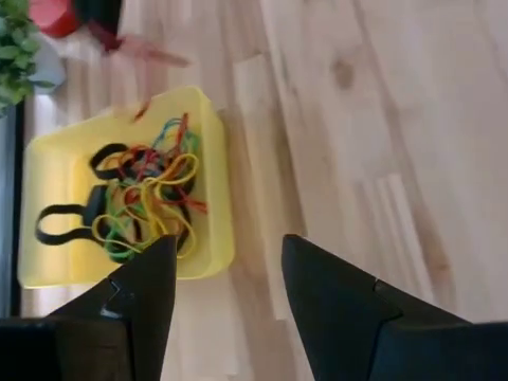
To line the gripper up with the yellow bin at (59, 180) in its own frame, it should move 21cm left and 9cm down.
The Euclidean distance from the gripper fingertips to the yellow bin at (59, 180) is 42cm.
